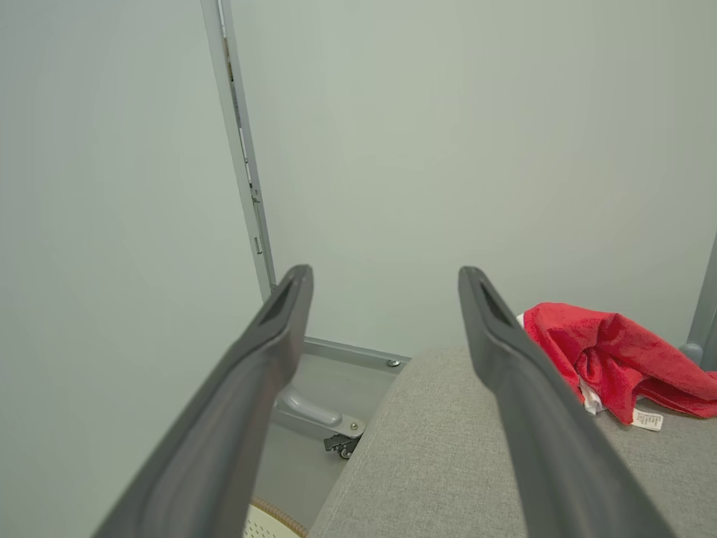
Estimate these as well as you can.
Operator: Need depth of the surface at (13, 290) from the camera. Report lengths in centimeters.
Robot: 40 cm
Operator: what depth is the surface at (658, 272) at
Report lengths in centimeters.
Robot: 62 cm
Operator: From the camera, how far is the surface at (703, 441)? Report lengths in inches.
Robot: 12 in
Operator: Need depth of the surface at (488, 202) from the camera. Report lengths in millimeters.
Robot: 710 mm
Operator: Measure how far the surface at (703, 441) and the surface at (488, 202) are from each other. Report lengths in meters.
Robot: 0.49 m
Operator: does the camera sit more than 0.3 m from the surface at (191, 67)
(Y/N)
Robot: Y
